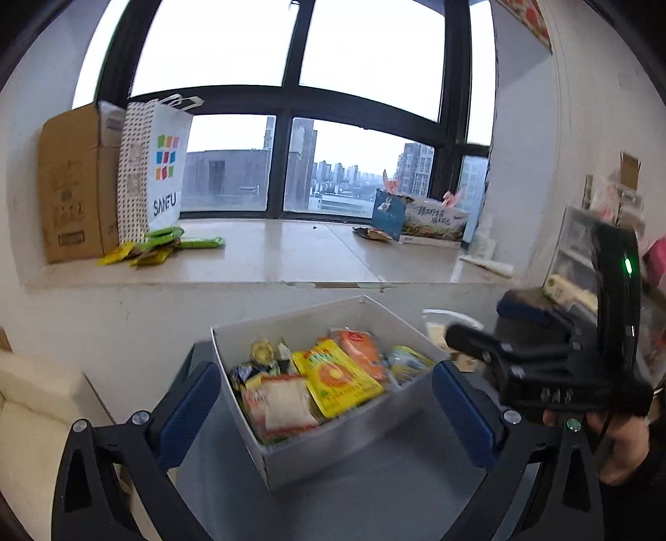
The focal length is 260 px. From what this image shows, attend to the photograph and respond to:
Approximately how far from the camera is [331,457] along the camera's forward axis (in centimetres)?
26.7

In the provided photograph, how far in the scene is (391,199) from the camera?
862mm

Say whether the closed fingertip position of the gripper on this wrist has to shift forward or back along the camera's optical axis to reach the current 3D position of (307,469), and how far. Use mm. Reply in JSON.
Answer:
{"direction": "forward", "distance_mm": 118}

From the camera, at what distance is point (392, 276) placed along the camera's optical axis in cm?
56.4

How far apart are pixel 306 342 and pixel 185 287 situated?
0.797 feet

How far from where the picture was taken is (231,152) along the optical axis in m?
0.81

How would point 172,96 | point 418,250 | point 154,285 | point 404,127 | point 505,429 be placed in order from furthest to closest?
point 404,127 → point 418,250 → point 172,96 → point 154,285 → point 505,429

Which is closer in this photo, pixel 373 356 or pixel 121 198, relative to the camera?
pixel 373 356

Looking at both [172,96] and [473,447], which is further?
[172,96]

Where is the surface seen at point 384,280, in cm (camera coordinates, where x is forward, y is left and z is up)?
(53.7, -12.0, 1.7)

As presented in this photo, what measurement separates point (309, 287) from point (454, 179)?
0.94 meters

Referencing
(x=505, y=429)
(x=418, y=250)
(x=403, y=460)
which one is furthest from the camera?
(x=418, y=250)

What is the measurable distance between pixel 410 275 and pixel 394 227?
33.0 cm

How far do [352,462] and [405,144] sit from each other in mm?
1123

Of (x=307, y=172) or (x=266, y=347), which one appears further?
(x=307, y=172)

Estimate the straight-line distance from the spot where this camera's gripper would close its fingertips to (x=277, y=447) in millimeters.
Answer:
132

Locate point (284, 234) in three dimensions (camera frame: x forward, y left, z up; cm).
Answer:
(74.7, 13.1, 16.2)

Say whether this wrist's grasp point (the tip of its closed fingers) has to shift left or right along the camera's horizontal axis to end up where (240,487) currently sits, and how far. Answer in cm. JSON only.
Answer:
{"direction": "left", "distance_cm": 10.8}

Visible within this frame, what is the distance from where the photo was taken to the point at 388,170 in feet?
3.25

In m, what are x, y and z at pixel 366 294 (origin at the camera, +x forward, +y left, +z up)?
(0.524, -0.077, -0.014)

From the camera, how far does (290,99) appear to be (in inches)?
28.92

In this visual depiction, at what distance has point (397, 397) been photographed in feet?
0.92

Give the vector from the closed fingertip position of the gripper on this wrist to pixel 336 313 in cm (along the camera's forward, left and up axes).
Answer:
(32.8, -1.5, -1.1)

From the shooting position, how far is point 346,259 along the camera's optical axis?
0.62 metres

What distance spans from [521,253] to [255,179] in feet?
3.24

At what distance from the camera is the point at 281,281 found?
1.529 ft

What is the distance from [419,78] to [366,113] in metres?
0.35
